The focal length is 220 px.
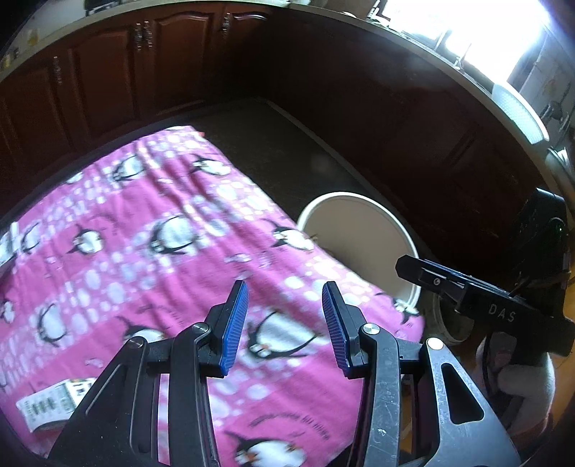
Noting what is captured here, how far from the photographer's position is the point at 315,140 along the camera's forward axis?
4.073ft

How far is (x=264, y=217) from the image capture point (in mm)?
246

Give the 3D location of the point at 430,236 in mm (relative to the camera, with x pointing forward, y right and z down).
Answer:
(950, 738, 0)

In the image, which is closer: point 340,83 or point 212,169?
point 212,169

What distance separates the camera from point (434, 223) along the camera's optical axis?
899 mm

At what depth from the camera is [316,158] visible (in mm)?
1171

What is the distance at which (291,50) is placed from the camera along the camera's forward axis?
0.95 meters

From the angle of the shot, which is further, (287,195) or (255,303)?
(287,195)

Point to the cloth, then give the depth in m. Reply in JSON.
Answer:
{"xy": [144, 234], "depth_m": 0.205}

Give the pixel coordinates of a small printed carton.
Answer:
(50,406)

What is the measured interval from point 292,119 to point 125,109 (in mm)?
1005

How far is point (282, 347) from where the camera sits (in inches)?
6.50

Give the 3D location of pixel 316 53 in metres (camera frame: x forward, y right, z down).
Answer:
(0.864, 0.167, -0.961)

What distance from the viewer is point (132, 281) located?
179 mm

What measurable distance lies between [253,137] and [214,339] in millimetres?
1249

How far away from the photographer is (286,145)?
1179 millimetres

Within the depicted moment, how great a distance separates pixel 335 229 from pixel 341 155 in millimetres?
814

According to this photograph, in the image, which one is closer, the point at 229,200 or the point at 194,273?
the point at 194,273

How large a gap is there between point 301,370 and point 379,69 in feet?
3.56
